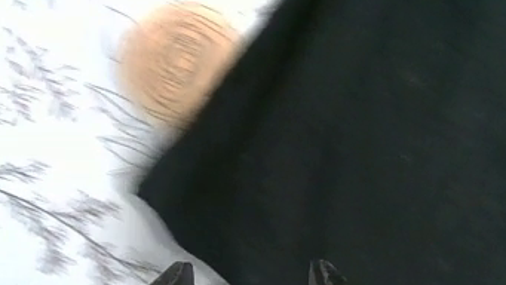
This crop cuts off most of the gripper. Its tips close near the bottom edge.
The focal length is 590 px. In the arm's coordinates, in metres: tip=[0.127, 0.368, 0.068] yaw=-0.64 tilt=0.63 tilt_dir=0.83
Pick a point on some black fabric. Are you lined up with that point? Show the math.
Black fabric: pixel (474, 116)
Going straight down, the gripper lands at: (241, 224)
Offset right in the picture ≈ 0.075 m
Offset up in the picture ≈ 0.036 m
Picture right, in the arm's axes = (cos(yaw), sin(yaw)) = (cos(-0.64), sin(-0.64)) = (0.802, -0.597)
Picture up, in the arm's axes = (-sin(yaw), cos(yaw)) = (0.597, 0.802)
Move = offset right * picture right + offset up * picture up = 0.075 * (0.802, -0.597) + 0.036 * (0.597, 0.802) = (0.082, -0.016) m
Target = tip + move = (0.127, 0.368) + (0.082, -0.016) = (0.209, 0.352) m
Distance to move = sqrt(0.082^2 + (-0.016)^2) = 0.084 m
Lined up (within 0.02 m)? 0.084 >= 0.02, so no
